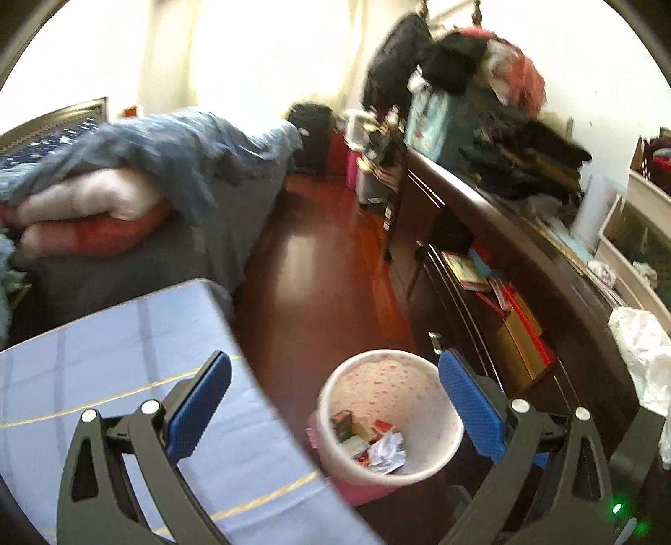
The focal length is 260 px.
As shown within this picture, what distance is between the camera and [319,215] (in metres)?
1.79

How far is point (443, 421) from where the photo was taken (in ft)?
1.17

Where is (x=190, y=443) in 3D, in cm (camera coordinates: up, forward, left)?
(-5.6, 6.4, 5.0)

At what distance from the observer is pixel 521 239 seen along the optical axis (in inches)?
16.57

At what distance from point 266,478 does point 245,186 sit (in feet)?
2.85

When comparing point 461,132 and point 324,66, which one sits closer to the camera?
point 461,132

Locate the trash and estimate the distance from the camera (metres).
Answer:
(369, 445), 0.463 metres

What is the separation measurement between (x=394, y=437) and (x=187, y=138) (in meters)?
0.71

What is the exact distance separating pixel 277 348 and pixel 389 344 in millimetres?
431

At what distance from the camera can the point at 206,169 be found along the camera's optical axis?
458 millimetres

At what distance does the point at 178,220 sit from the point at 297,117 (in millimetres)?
2270

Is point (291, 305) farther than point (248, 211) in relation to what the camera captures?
Yes

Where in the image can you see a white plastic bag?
[642, 348]

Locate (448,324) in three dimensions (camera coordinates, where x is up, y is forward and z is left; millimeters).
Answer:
(-137, 707, -334)

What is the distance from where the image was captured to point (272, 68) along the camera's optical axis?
201.0cm

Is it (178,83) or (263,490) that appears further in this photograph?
(178,83)

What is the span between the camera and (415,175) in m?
1.03

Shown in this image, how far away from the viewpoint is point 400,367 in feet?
1.40

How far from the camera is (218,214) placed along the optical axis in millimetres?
618
